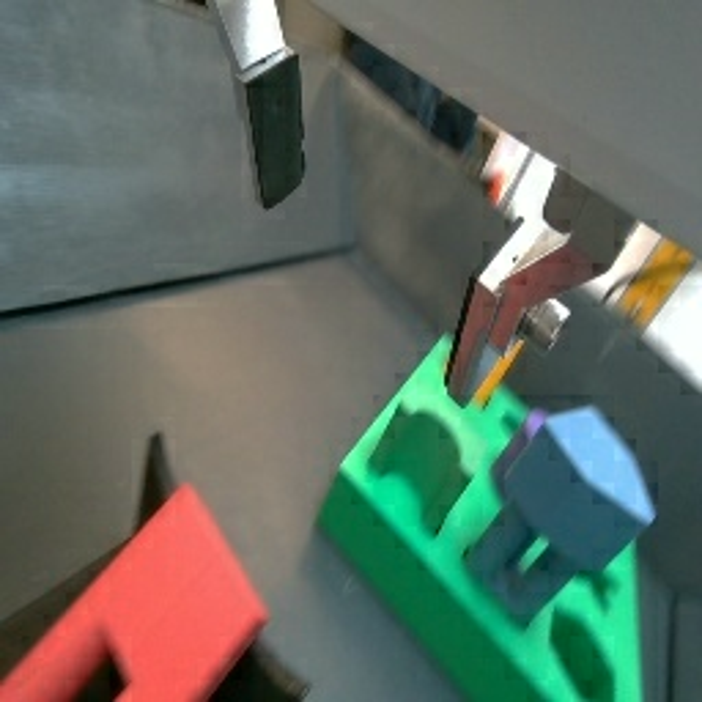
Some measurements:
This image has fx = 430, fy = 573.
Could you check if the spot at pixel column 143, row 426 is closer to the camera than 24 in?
yep
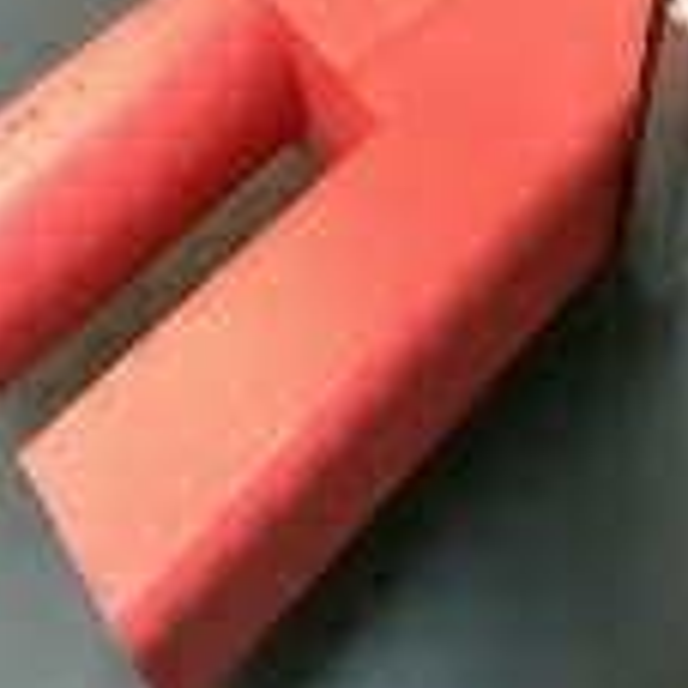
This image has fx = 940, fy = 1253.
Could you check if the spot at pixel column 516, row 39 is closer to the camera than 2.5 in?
nope
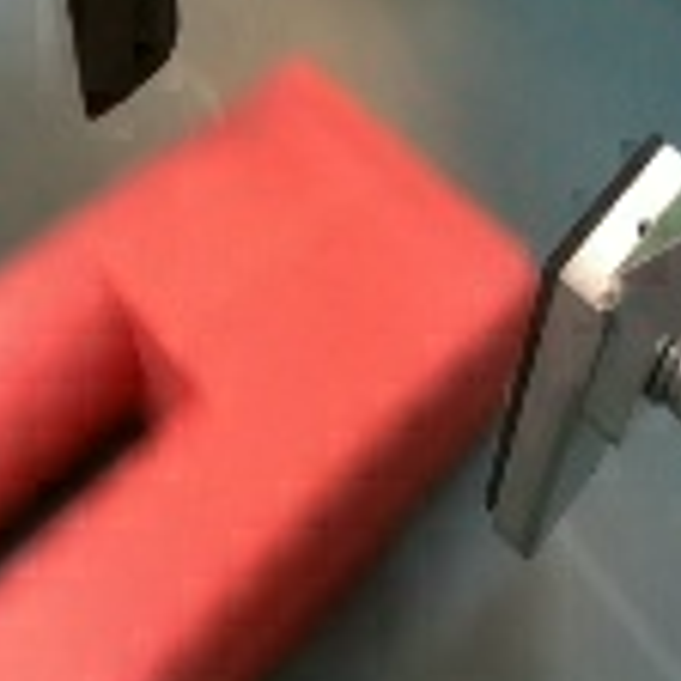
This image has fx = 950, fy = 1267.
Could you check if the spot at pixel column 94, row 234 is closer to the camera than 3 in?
nope
